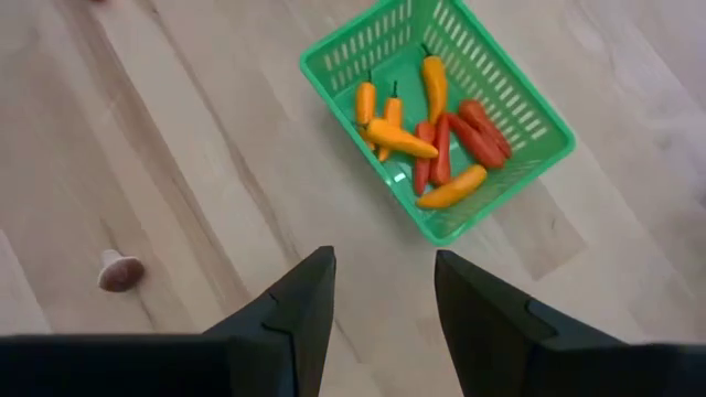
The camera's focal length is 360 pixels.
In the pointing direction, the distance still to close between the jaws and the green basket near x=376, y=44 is 18.9 cm.
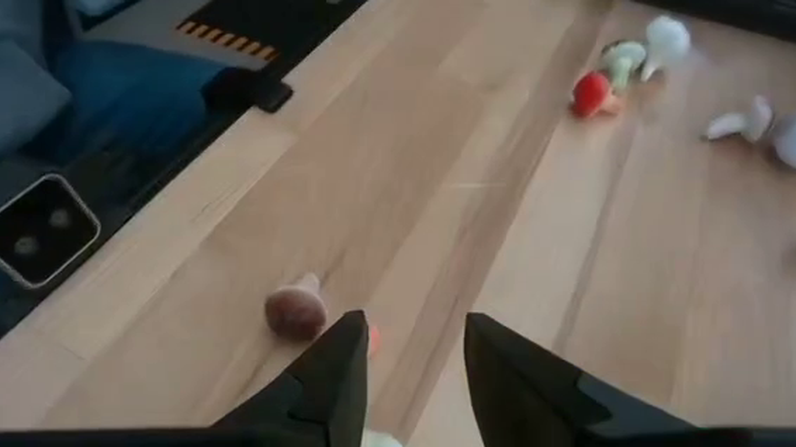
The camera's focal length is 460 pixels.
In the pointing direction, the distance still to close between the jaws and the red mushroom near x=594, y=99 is 21.0 cm.
